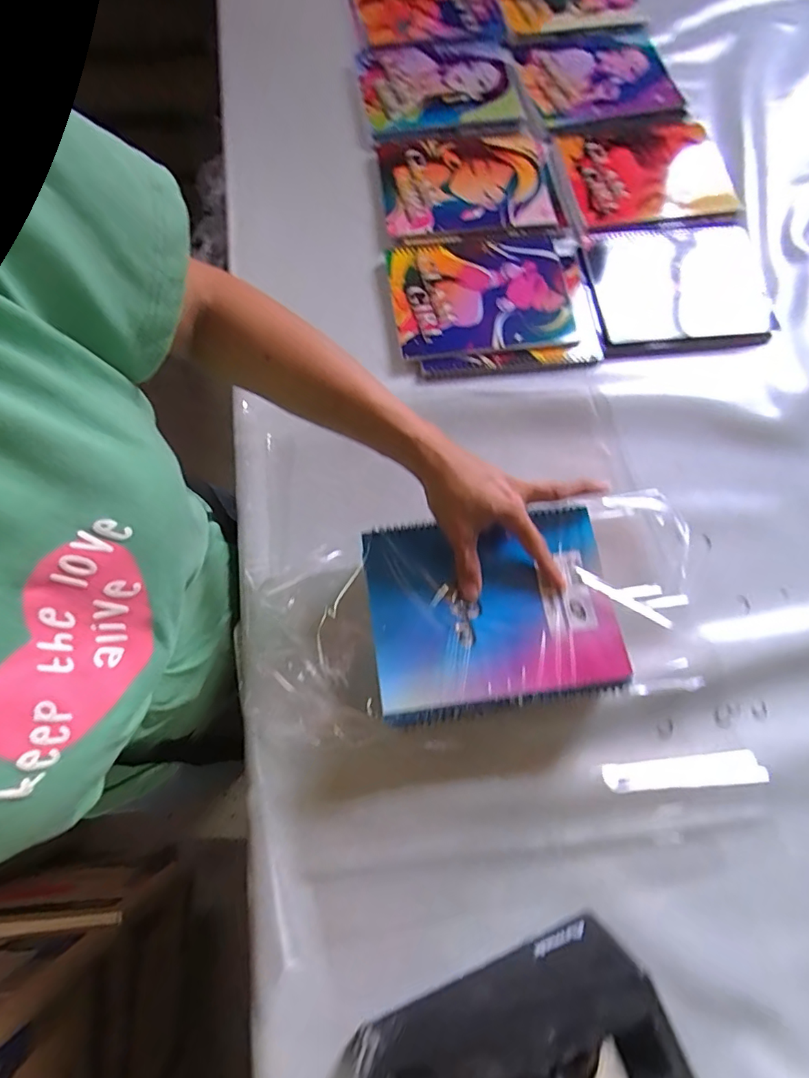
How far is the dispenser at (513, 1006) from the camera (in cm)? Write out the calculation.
Endpoints: (337, 1068), (691, 1070)
Actual size ~ 22.5 cm
Size in pixels = sqrt((691 - 337)**2 + (1070 - 1068)**2) = 354 px
Focal length ~ 500 px
Distance from the camera = focal length * actual size / size in pixels = 500 * 22.5 / 354 = 31.8 cm
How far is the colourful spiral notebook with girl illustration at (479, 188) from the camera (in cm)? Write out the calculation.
Endpoints: (381, 193), (548, 177)
Actual size ~ 20.3 cm
Size in pixels = sqrt((548 - 381)**2 + (193 - 177)**2) = 168 px
Distance from the camera = focal length * actual size / size in pixels = 500 * 20.3 / 168 = 60.4 cm
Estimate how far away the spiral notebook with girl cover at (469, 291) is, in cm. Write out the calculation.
Endpoints: (391, 306), (566, 286)
Actual size ~ 19.9 cm
Size in pixels = sqrt((566 - 391)**2 + (306 - 286)**2) = 176 px
Distance from the camera = focal length * actual size / size in pixels = 500 * 19.9 / 176 = 56.5 cm
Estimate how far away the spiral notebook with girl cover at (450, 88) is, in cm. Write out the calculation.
Endpoints: (360, 95), (511, 74)
Actual size ~ 19.7 cm
Size in pixels = sqrt((511 - 360)**2 + (95 - 74)**2) = 152 px
Distance from the camera = focal length * actual size / size in pixels = 500 * 19.7 / 152 = 64.8 cm
